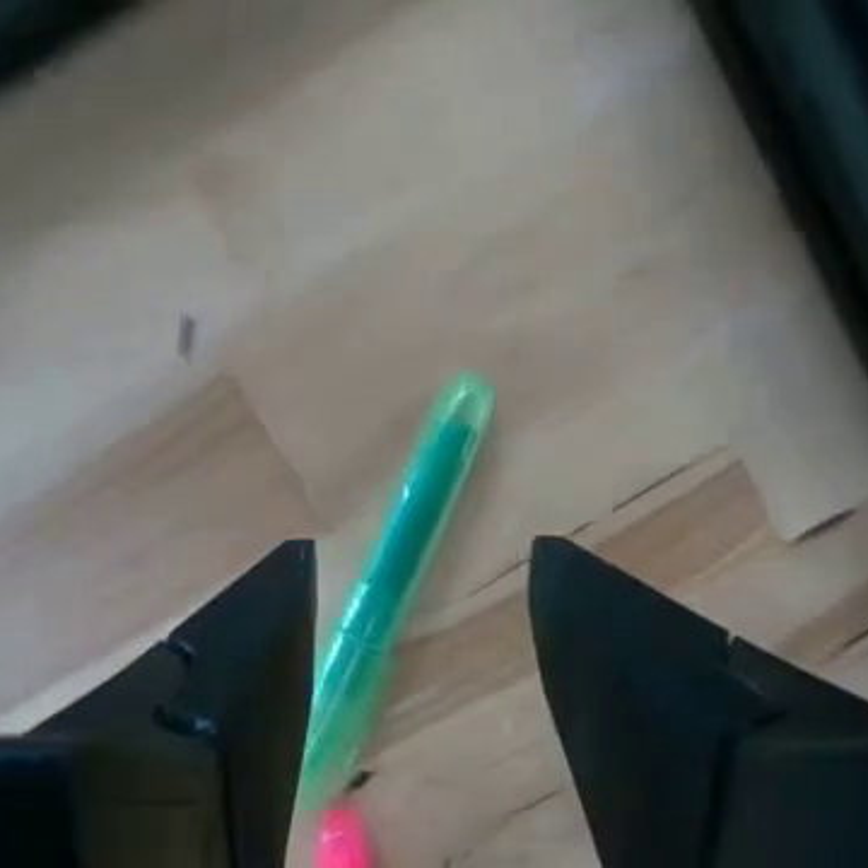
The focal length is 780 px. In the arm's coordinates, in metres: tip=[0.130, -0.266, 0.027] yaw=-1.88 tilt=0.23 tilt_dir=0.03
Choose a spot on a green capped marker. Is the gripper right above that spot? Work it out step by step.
Green capped marker: pixel (394, 560)
Where the gripper would land: (425, 507)
Gap right in the image ≈ -0.005 m
Gap up in the image ≈ -0.010 m
Image right, in the arm's axes = (cos(yaw), sin(yaw)) = (cos(-1.88), sin(-1.88)) = (-0.304, -0.953)
Image up, in the arm's axes = (-sin(yaw), cos(yaw)) = (0.953, -0.304)
Move = gap right · image right + gap up · image up = -0.005 · (-0.304, -0.953) + (-0.010) · (0.953, -0.304) = (-0.008, 0.008) m
Target = tip + move = (0.130, -0.266) + (-0.008, 0.008) = (0.122, -0.258) m
Distance to move = √((-0.008)² + 0.008²) = 0.011 m
Lined up (within 0.02 m)? 0.011 < 0.02, so yes
